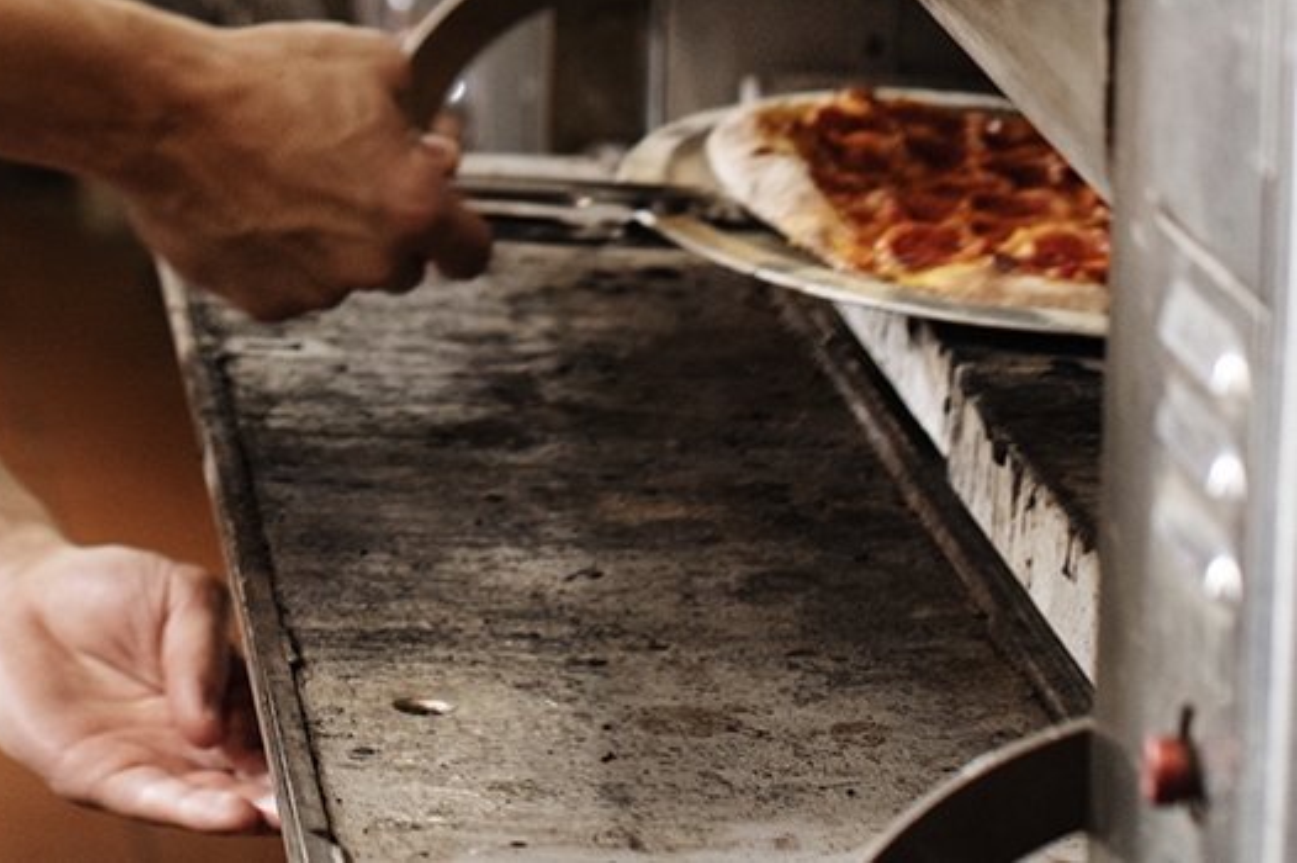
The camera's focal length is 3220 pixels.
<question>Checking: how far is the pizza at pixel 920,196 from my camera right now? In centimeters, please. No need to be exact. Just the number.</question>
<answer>167</answer>
